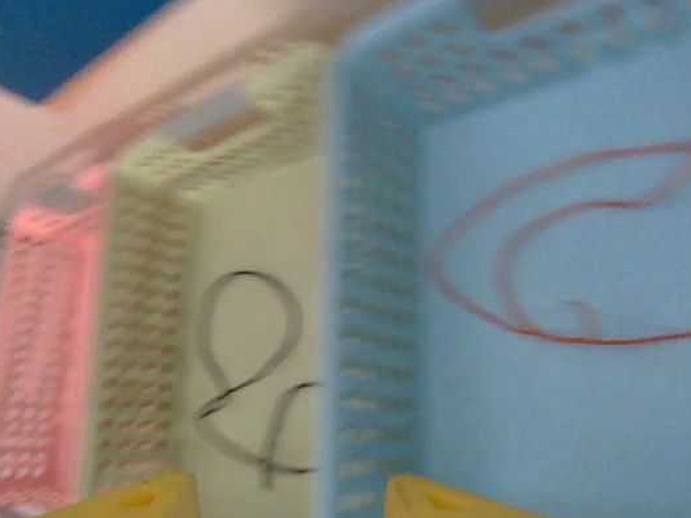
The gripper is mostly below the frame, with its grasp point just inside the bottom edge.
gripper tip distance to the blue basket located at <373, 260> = 18.0 cm
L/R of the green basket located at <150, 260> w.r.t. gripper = left
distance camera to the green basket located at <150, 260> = 41.1 cm
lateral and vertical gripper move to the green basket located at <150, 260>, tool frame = left by 11.2 cm, then down by 7.5 cm
